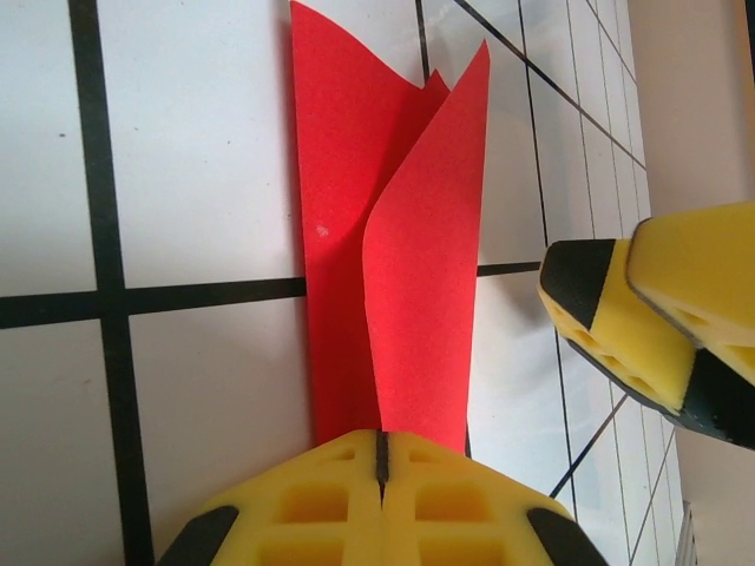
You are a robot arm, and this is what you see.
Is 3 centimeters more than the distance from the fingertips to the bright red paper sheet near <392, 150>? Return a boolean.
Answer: false
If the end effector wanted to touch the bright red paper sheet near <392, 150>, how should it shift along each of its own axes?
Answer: 0.3 centimeters right, 5.0 centimeters up, 5.7 centimeters forward
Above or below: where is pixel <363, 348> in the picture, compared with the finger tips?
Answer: above
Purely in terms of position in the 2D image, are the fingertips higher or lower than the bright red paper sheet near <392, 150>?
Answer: lower
